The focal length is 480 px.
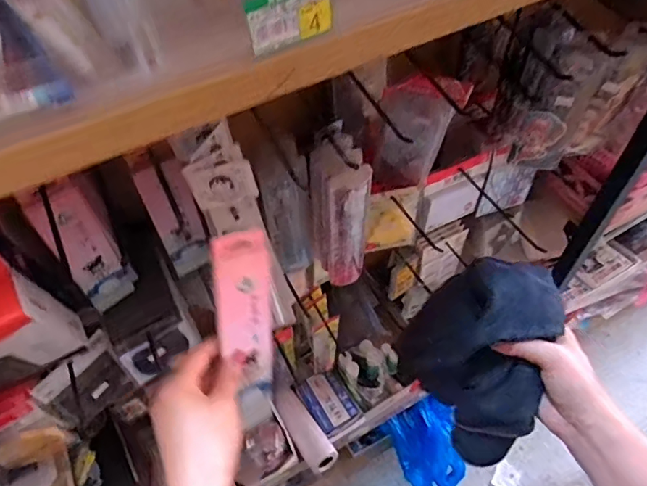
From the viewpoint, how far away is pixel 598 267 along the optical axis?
1.125 m

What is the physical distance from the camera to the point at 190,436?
0.337 meters

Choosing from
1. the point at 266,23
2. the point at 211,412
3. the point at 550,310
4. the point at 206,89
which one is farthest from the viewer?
the point at 550,310

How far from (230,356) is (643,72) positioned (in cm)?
59.6

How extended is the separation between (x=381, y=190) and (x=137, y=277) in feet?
1.157

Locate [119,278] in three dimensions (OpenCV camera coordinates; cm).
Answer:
(-23.1, 4.1, 54.3)

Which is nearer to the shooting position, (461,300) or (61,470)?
(461,300)

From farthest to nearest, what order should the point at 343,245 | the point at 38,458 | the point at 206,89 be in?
the point at 38,458
the point at 343,245
the point at 206,89

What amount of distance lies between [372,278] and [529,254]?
322 millimetres

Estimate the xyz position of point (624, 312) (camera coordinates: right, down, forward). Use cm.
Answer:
(92.1, 21.4, 145.2)

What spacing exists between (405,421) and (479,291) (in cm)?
78.5

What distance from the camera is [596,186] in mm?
790

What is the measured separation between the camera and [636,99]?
2.412 ft

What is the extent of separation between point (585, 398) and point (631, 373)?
1272mm

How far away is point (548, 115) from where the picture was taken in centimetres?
63.1

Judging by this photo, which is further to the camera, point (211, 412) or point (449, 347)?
point (449, 347)

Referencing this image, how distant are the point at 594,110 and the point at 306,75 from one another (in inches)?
20.17

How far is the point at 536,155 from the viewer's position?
68.6cm

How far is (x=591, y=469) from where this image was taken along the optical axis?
1.256 feet

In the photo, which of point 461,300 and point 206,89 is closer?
point 206,89

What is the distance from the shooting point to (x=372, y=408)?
3.106 feet

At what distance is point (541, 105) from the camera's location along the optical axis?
62.2cm

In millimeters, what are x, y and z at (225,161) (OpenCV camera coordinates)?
(-80, -67, 392)
